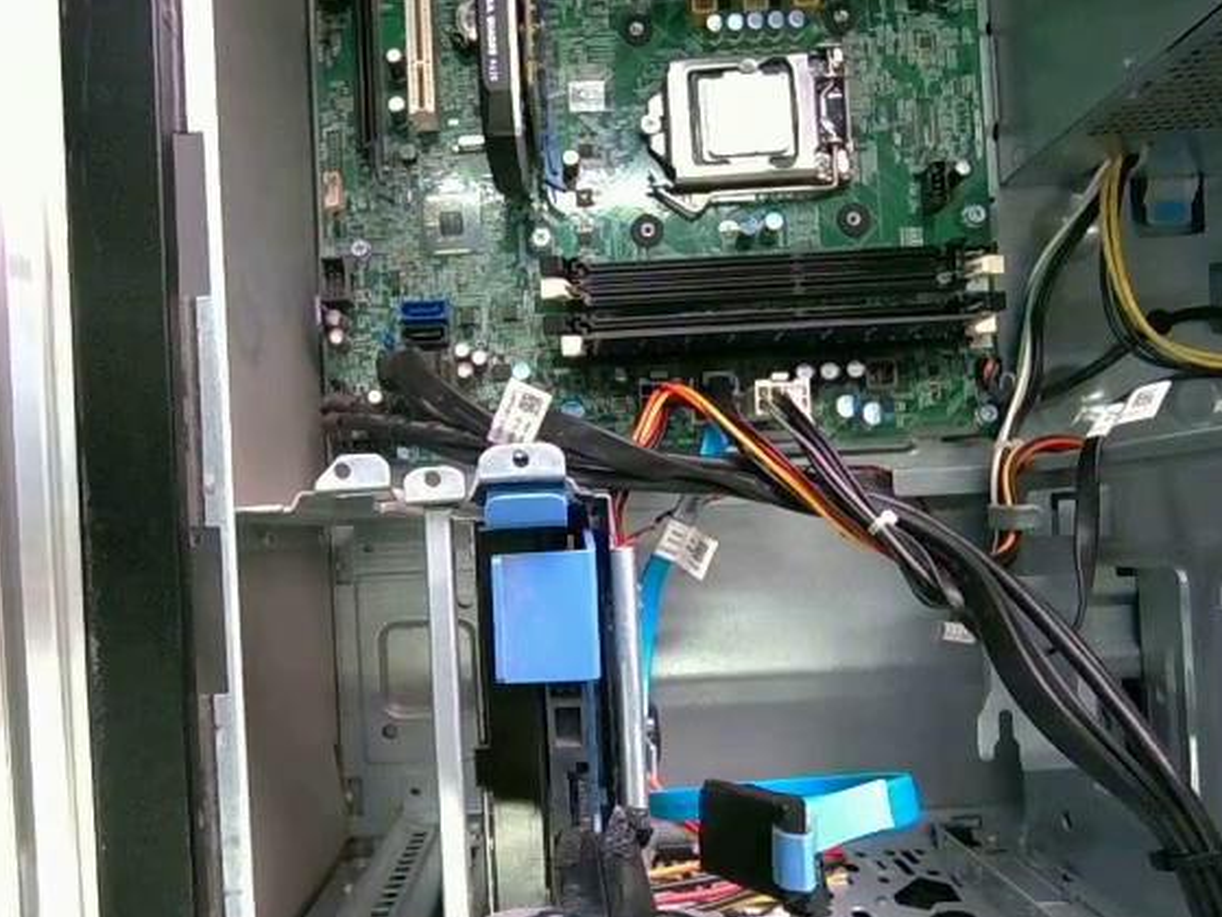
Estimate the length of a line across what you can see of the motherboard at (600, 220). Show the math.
True span ~ 24.4 cm
Opposite edges: (319, 220), (991, 220)
Span in pixels = 991 - 319 = 672 px
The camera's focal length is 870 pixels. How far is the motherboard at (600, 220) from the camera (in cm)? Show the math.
Depth = focal length * true span / span in pixels = 870 * 24.4 / 672 = 31.6 cm
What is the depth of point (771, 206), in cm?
31.3
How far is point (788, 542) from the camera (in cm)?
32.9
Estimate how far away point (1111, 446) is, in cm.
24.3
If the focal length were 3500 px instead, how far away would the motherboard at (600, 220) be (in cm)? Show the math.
Depth = focal length * true span / span in pixels = 3500 * 24.4 / 672 = 127.1 cm
